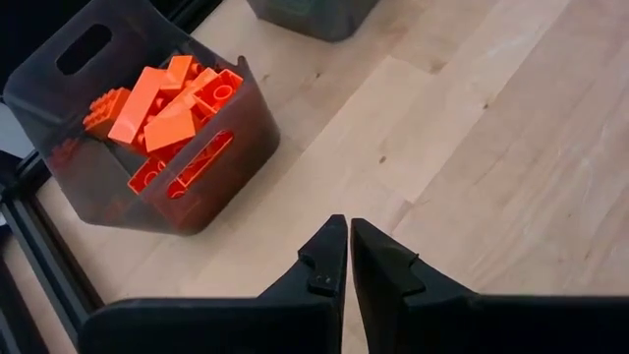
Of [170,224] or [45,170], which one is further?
[45,170]

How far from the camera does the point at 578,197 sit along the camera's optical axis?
193mm

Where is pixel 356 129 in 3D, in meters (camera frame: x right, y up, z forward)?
(0.031, 0.041, 0.253)

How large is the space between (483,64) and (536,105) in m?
0.051

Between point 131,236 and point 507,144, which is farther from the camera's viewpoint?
point 131,236

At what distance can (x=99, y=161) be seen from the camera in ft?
0.963

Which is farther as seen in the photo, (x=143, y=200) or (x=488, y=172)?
(x=488, y=172)

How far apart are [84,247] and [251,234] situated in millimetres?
165

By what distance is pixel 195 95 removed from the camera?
8.59 inches

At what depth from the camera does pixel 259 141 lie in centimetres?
24.0

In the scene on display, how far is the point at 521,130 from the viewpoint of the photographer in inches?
8.57

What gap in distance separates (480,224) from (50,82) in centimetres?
36.9

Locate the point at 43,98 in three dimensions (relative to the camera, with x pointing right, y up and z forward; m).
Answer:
(-0.243, 0.073, 0.280)

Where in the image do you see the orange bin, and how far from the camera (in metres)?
[158,118], 0.202 metres

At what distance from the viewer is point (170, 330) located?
36 mm

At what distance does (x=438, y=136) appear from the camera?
23.2cm

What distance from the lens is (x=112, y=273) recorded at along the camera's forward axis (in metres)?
0.266

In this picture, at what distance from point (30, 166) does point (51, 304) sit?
0.149 m
